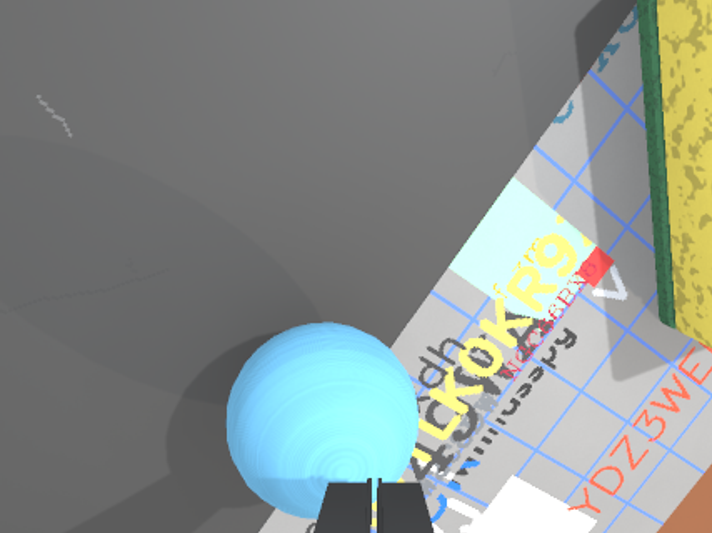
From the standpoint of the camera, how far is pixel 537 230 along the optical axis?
0.157 meters

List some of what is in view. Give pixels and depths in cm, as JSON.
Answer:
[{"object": "ball", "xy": [320, 415], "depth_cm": 11.2}]

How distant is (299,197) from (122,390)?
0.063 meters

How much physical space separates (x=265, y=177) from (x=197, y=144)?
1.6 cm

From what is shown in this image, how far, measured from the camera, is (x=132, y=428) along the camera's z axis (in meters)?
0.146

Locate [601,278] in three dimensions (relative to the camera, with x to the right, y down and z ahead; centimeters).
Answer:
(7.0, 0.4, 16.6)

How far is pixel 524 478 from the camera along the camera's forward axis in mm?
179

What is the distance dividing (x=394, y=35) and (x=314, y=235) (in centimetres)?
4.9

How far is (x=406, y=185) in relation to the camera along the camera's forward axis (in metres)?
0.145

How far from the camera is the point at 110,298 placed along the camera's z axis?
0.137 metres

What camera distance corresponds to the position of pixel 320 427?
0.367ft

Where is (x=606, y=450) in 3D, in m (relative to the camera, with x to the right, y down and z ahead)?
(0.080, 0.059, 0.184)

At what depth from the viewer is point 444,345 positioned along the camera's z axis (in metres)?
0.160

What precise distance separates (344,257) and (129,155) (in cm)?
5.3

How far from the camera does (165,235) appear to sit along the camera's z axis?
13.6 centimetres
